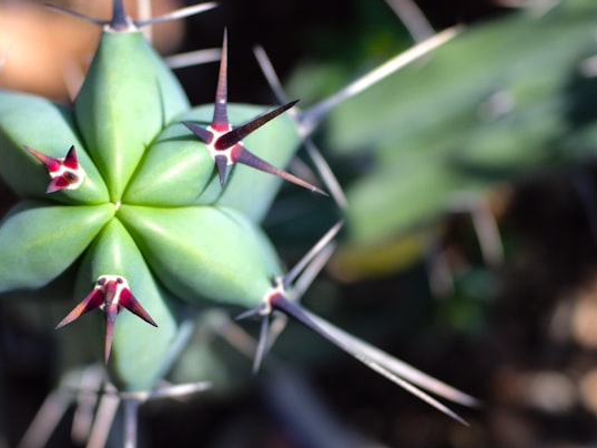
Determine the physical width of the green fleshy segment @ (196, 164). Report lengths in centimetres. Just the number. 1.9
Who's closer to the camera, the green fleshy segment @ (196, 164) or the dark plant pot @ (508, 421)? green fleshy segment
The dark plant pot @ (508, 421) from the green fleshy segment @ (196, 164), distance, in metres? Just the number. 0.334
